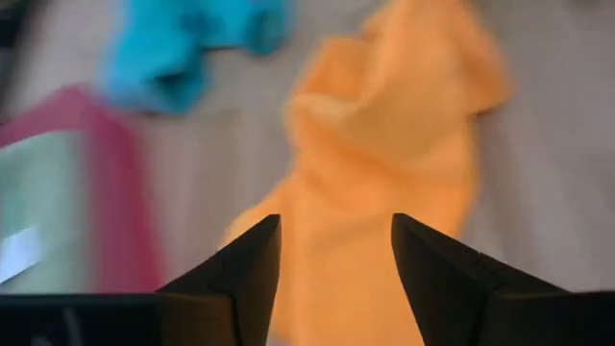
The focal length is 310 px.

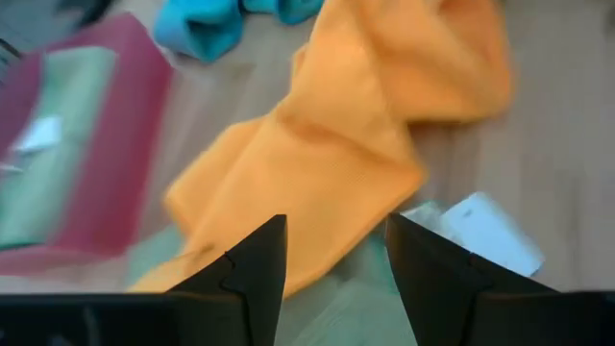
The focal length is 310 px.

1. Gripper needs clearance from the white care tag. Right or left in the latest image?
left
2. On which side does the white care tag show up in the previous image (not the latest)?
left
